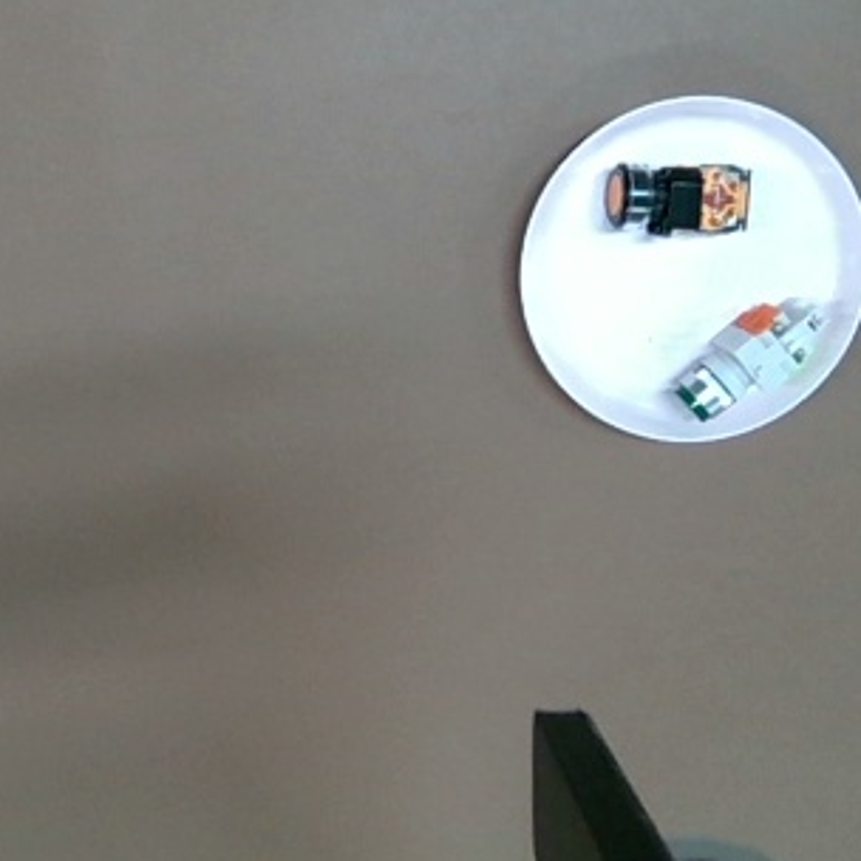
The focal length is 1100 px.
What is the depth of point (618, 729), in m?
0.641
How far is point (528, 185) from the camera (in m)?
0.597
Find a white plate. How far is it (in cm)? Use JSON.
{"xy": [624, 310], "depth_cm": 60.0}
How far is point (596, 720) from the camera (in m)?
0.640
